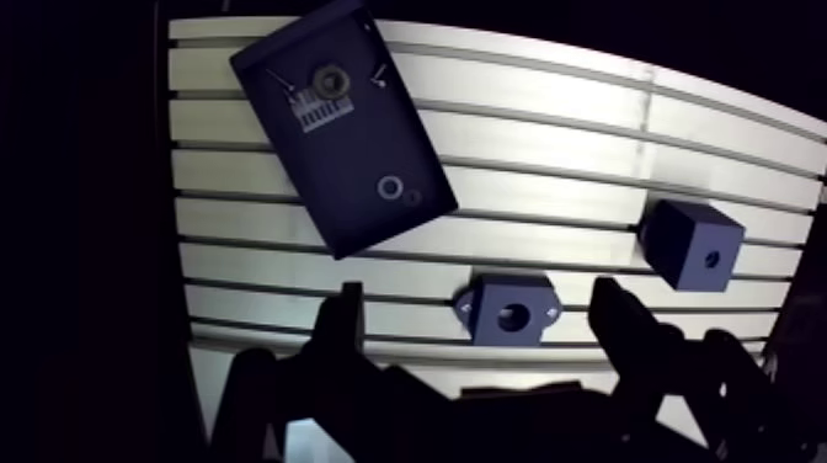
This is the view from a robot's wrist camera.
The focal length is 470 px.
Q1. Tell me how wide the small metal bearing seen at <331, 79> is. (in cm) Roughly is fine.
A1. 3 cm.

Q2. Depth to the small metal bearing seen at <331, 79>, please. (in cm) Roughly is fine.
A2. 40 cm.

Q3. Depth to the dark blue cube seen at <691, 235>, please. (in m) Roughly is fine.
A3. 0.39 m.

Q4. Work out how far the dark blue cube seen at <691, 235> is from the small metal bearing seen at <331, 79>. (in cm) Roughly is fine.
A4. 37 cm.

